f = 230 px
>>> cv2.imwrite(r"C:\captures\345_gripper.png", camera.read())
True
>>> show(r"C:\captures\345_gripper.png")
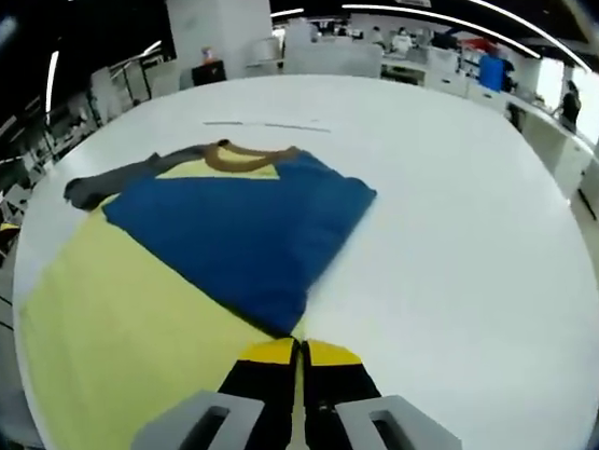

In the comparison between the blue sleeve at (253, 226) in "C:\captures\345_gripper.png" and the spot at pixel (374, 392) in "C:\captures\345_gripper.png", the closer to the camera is the spot at pixel (374, 392) in "C:\captures\345_gripper.png".
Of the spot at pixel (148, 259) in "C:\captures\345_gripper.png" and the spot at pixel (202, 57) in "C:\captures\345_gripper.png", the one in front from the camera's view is the spot at pixel (148, 259) in "C:\captures\345_gripper.png".
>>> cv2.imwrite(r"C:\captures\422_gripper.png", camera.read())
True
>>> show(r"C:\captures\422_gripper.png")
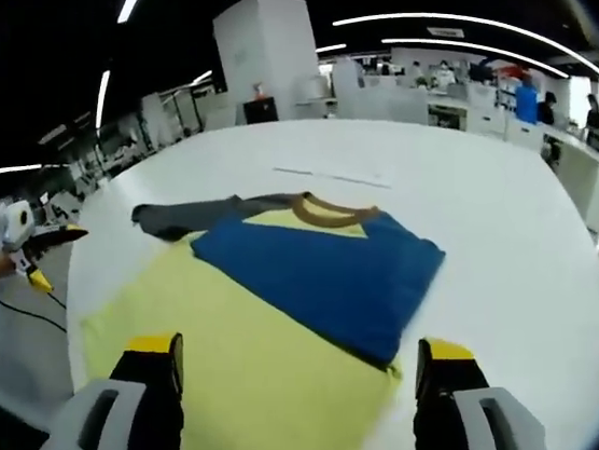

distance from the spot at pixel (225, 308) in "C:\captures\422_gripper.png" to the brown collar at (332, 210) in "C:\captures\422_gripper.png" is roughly 20.1 centimeters
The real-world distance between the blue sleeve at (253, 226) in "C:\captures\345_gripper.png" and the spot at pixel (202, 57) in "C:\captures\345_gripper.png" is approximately 301.1 centimeters.
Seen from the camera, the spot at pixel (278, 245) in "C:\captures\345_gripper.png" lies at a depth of 16.1 centimeters.
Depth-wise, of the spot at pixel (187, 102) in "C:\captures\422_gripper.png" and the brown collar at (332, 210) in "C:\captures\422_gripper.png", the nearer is the brown collar at (332, 210) in "C:\captures\422_gripper.png".
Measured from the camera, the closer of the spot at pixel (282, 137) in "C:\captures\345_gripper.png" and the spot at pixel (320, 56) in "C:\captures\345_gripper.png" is the spot at pixel (282, 137) in "C:\captures\345_gripper.png".
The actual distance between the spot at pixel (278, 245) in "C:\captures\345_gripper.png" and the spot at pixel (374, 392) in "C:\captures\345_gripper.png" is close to 11.7 centimeters.
